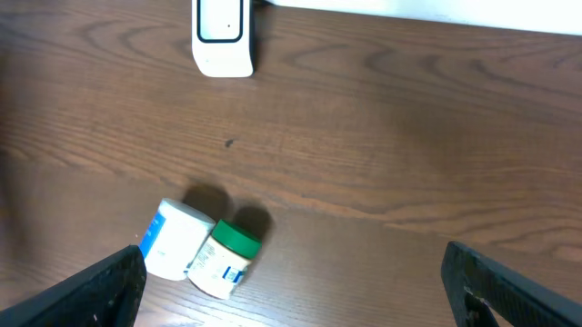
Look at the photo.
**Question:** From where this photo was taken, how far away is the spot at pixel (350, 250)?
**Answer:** around 41.7 centimeters

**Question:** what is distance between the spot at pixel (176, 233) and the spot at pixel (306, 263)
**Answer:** around 18.0 centimeters

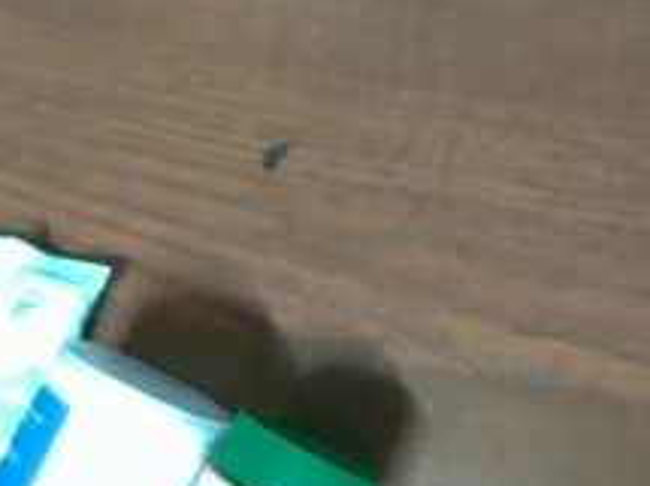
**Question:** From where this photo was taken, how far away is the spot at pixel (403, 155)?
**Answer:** around 46.5 centimeters

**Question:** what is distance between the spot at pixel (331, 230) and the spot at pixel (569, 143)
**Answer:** around 11.9 centimeters

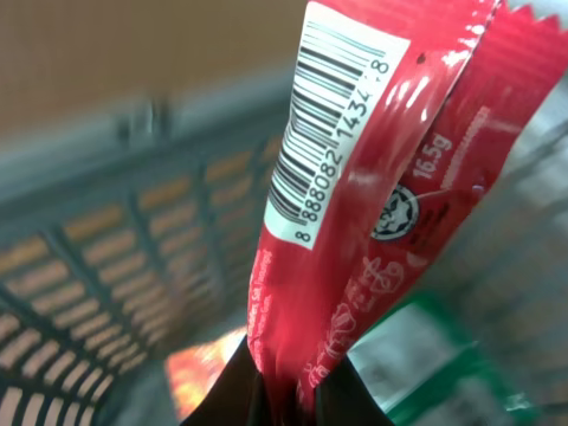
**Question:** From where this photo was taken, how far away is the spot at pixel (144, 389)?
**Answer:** around 33.5 centimeters

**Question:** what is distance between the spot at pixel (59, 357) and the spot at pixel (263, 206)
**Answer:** around 16.7 centimeters

